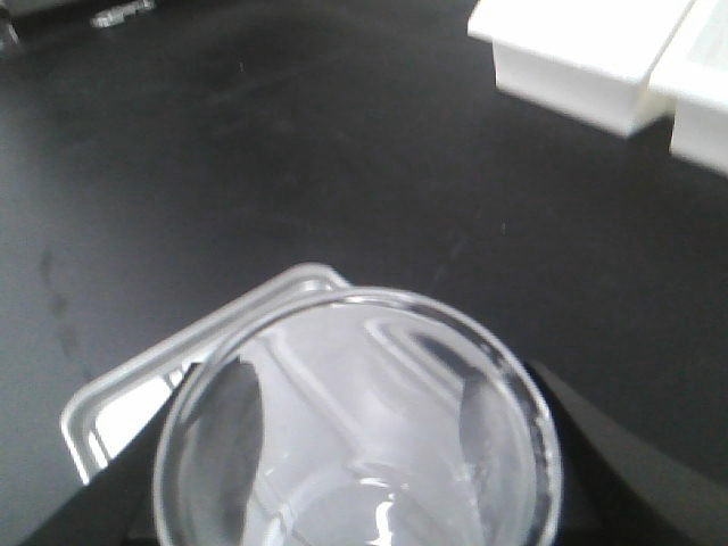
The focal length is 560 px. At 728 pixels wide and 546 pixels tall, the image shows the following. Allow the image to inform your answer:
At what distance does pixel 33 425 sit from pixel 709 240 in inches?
14.34

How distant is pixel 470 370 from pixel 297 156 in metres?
0.362

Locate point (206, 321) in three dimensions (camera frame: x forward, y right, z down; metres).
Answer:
(0.308, -0.087, 0.035)

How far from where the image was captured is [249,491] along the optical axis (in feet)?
0.352

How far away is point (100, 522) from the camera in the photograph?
7.2cm

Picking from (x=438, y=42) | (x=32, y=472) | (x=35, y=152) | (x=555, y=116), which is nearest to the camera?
(x=32, y=472)

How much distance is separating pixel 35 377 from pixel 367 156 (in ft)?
0.858

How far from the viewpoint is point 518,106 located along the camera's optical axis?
46.4cm

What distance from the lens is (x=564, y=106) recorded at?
43.9cm

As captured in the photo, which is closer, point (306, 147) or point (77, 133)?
point (306, 147)

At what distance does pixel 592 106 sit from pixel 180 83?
0.401 meters

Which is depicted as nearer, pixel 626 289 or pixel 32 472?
pixel 32 472

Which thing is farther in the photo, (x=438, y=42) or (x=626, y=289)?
(x=438, y=42)

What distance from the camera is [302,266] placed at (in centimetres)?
33.8

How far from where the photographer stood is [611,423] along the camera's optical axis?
0.301 feet

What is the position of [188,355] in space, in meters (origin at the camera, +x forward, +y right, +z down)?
(0.288, -0.090, 0.050)

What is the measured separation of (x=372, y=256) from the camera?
340 mm

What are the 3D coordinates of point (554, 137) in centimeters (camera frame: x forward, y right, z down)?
(42.1, 14.1, -9.0)

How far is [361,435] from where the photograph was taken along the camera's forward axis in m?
0.121

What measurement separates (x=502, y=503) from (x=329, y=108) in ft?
1.480

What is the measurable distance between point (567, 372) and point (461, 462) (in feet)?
0.545

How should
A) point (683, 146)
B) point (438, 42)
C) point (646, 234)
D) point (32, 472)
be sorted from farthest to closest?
point (438, 42) → point (683, 146) → point (646, 234) → point (32, 472)

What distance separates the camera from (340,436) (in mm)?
121
